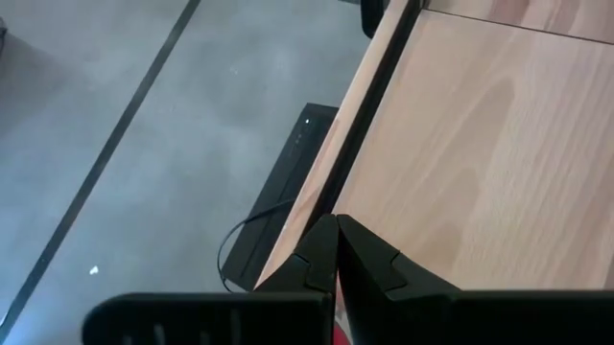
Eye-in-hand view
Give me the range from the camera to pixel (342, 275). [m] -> Around 0.09 meters.
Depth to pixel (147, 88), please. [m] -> Around 1.53 meters.
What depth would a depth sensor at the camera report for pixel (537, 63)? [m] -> Around 0.26 meters.
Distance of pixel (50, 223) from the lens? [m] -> Around 1.45 meters.
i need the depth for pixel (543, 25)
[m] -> Around 0.26 meters.
